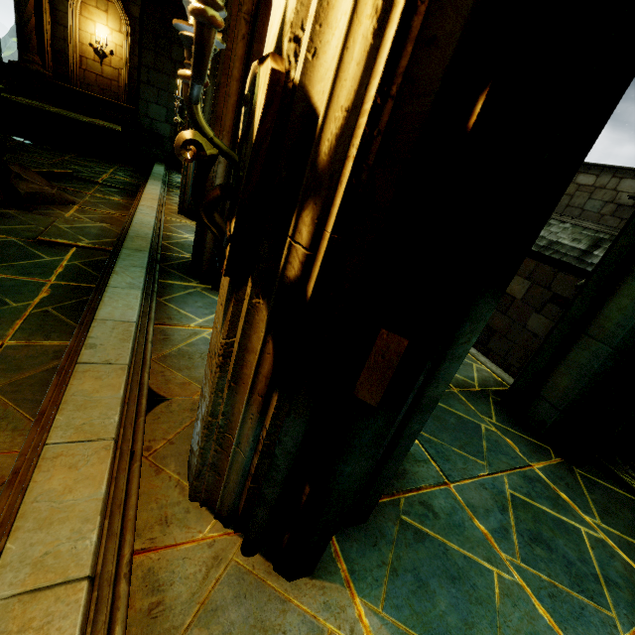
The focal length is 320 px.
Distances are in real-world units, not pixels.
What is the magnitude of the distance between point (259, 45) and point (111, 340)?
110 inches

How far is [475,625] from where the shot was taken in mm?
1518

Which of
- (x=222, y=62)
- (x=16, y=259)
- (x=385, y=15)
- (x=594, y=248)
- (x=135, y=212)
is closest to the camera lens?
(x=385, y=15)

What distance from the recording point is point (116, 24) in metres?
13.2

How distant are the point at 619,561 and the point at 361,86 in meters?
3.18

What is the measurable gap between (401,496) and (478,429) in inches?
51.7

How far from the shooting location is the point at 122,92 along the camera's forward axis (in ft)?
46.6

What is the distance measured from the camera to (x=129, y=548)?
135 centimetres

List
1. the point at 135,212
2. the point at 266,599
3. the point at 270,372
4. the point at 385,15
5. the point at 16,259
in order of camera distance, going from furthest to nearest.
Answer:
the point at 135,212
the point at 16,259
the point at 266,599
the point at 270,372
the point at 385,15

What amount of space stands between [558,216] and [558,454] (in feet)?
42.5

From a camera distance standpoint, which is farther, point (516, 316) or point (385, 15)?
point (516, 316)

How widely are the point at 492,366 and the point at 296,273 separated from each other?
4197mm

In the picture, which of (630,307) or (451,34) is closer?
(451,34)

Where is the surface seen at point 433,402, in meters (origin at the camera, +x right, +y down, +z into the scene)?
(0.51, 0.38, 1.41)

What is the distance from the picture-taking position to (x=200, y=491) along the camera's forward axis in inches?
62.8

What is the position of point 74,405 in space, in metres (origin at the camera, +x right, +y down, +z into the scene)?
(-1.33, 0.48, 1.74)

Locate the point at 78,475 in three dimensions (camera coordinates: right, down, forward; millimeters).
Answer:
(-1080, 717, 1438)

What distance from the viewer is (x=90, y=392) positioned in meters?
1.85

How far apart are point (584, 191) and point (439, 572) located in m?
15.0

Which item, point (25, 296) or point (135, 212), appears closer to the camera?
point (25, 296)

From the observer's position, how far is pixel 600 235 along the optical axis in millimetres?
10992

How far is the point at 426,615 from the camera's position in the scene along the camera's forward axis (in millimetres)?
1492

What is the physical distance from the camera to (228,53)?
9.81 ft
